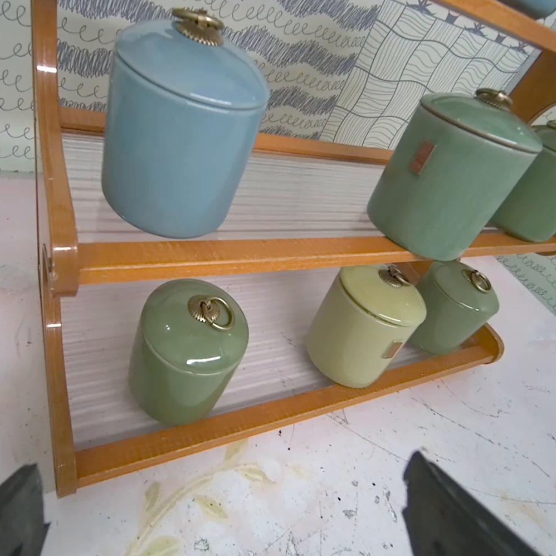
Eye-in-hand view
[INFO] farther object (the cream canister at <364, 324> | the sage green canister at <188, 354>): the cream canister
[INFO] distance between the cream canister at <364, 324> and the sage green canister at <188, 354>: 16 cm
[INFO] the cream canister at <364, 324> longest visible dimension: 11 cm
